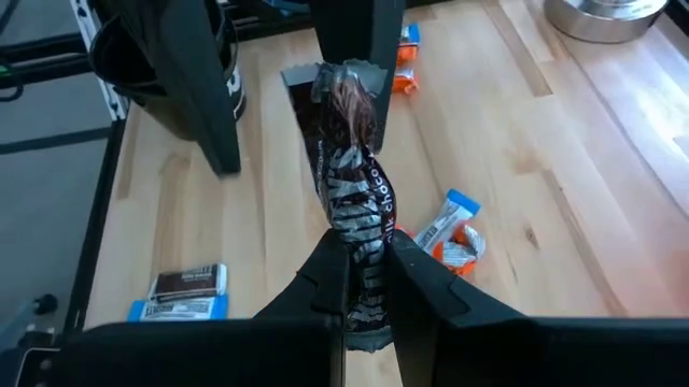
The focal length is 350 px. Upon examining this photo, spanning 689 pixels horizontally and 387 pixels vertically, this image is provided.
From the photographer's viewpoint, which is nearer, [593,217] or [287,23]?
[593,217]

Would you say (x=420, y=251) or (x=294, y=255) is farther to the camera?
(x=294, y=255)

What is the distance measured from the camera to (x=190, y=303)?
12.90 inches

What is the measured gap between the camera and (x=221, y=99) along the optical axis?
0.083 metres

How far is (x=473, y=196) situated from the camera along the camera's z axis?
35.8 centimetres

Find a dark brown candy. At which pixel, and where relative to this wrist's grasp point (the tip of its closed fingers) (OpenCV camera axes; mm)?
(350, 161), offset (-8, -26, -16)

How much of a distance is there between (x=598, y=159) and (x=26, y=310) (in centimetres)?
163.2

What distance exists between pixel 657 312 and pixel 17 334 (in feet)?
5.435

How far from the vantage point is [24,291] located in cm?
126.9

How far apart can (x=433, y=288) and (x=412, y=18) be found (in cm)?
51.2

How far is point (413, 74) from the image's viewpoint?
446 mm

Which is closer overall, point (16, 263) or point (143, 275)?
point (143, 275)

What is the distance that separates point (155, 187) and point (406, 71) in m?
0.330

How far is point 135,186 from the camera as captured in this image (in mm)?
414

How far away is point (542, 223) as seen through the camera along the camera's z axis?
337mm

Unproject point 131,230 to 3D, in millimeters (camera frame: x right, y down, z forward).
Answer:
(-233, 44, 386)

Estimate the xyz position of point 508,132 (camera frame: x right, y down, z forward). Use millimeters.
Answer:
(187, -65, 390)

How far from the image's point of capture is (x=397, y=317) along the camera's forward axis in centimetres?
8.5
